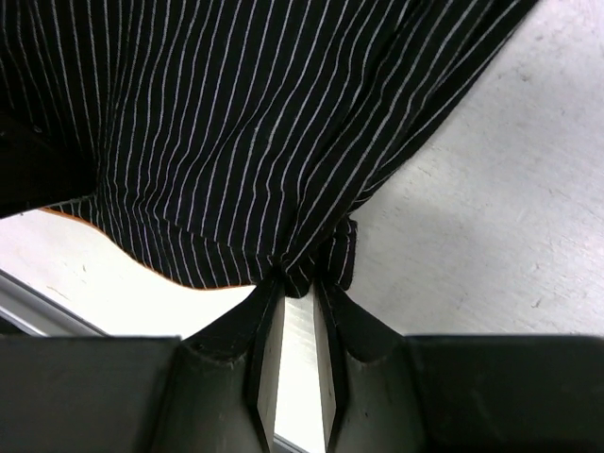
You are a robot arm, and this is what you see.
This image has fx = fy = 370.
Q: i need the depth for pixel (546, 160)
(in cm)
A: Roughly 10.4 cm.
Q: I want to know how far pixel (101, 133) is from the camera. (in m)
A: Depth: 0.153 m.
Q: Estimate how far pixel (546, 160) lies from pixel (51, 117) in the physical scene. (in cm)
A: Around 18.7 cm, point to point.
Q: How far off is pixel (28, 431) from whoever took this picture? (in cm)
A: 2.9 cm from the camera.
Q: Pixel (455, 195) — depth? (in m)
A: It's 0.116 m away.
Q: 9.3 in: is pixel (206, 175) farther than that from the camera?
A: No.
